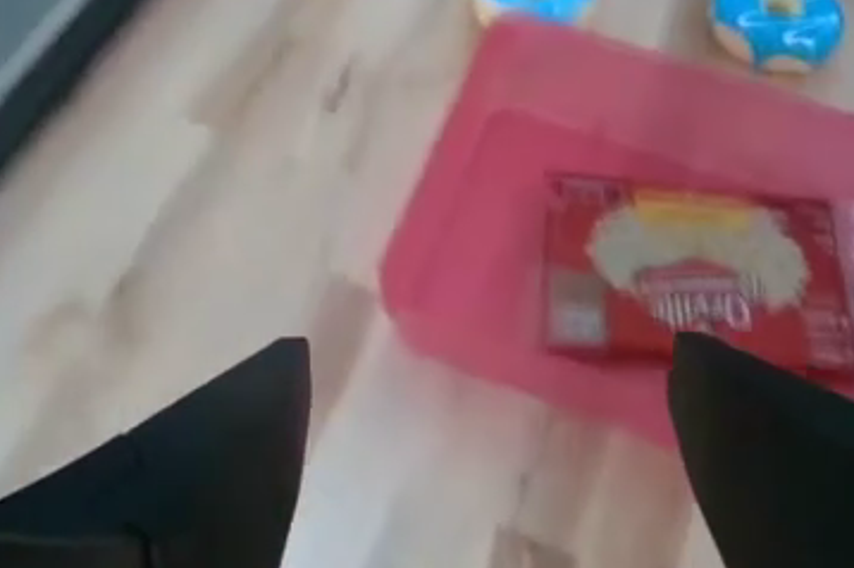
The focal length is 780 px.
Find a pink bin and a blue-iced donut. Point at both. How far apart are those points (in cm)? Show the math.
Pink bin: pixel (580, 106), depth ≈ 45.3 cm
Blue-iced donut: pixel (776, 10), depth ≈ 48.6 cm
Gap in the image plane ≈ 14.6 cm
Depth gap = 48.6 - 45.3 = 3.3 cm
Total distance = sqrt(gap in the image plane^2 + depth gap^2) = sqrt(14.6^2 + 3.3^2) = 15.0 cm
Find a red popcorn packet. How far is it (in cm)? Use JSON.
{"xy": [735, 266], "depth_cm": 40.5}
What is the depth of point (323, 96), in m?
0.467
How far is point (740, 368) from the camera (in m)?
0.091
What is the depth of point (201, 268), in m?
0.407
